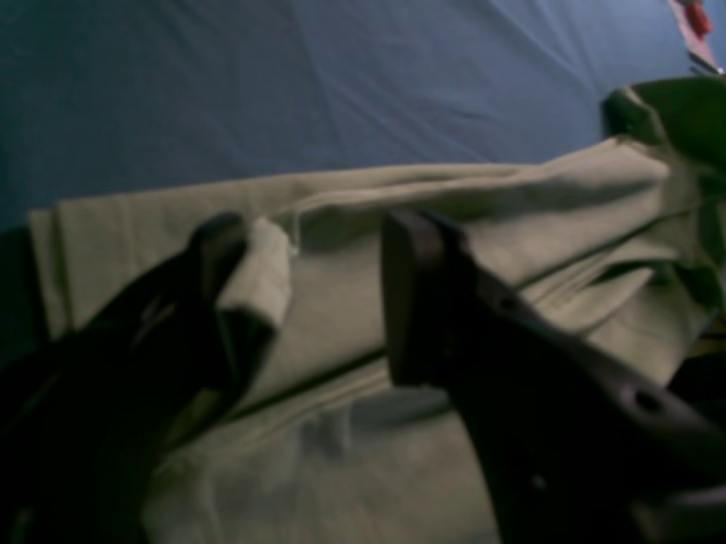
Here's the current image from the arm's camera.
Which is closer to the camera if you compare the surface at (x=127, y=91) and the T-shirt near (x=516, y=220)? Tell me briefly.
The surface at (x=127, y=91) is closest.
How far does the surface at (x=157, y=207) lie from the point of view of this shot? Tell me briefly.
Depth: 141 mm.
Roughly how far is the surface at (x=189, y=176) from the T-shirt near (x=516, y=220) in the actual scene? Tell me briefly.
Roughly 183 mm.
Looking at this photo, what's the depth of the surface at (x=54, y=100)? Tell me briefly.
The depth is 131 mm.
